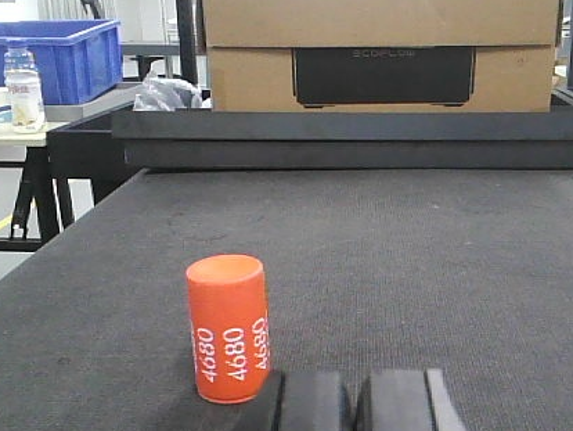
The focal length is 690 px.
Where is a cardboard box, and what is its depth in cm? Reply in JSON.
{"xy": [429, 25], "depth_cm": 89.1}
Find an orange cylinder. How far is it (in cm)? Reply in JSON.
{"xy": [226, 284], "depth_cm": 38.8}
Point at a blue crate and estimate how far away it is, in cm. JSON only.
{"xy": [78, 56], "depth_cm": 154.0}
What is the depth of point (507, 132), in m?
0.906
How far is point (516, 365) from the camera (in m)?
0.449
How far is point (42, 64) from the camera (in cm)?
149.6
